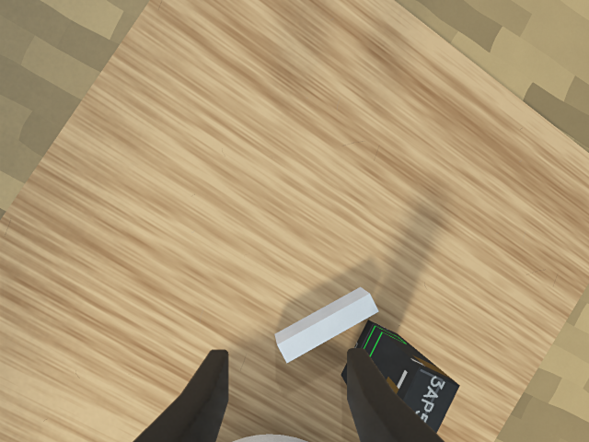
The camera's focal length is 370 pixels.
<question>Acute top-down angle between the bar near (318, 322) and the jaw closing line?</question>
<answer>27 degrees.</answer>
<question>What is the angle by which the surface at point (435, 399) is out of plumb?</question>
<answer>90 degrees.</answer>
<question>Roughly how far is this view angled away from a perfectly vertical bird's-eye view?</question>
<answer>8 degrees.</answer>
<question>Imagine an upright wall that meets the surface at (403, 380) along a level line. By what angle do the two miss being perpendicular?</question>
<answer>90 degrees.</answer>
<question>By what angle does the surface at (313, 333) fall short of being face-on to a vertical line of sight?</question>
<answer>0 degrees.</answer>
